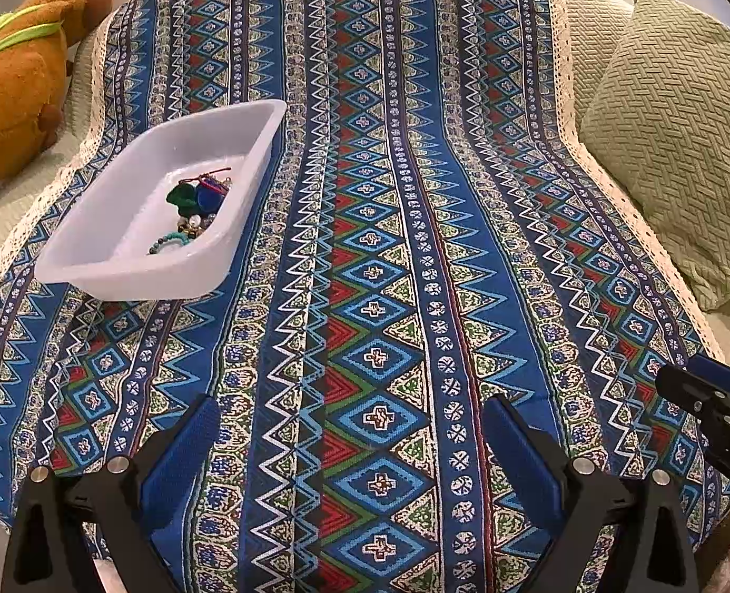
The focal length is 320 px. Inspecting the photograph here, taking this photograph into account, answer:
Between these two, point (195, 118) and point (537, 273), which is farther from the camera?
point (195, 118)

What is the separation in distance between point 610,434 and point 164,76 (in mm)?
626

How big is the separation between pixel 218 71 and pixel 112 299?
33.2cm

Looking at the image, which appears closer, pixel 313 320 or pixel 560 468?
pixel 560 468

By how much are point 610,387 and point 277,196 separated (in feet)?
1.071

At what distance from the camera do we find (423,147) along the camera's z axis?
1.180 feet

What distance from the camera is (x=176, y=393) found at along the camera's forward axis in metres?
0.175

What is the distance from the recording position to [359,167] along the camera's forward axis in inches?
13.04

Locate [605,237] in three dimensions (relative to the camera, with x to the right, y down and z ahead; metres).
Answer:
(0.239, -0.060, 0.254)

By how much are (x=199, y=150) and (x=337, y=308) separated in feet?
1.036

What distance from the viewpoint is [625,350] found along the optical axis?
0.579 feet

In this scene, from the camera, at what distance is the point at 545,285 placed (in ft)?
0.714

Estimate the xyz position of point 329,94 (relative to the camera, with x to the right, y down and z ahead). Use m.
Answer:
(-0.043, -0.263, 0.361)

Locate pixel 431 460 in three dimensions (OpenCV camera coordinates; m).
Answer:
(0.034, 0.083, 0.148)

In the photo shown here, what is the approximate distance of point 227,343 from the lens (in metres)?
0.200

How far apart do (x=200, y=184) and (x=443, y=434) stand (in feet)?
0.934

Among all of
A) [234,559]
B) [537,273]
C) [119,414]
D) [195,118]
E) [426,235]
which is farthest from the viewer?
[195,118]

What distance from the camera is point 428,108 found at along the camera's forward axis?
0.376 m

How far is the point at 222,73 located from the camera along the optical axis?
334 mm

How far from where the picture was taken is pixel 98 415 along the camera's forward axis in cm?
15.9

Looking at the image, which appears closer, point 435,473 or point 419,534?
point 419,534

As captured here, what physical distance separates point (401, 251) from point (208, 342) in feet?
0.510

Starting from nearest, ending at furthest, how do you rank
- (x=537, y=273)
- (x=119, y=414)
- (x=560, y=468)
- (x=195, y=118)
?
(x=560, y=468), (x=119, y=414), (x=537, y=273), (x=195, y=118)
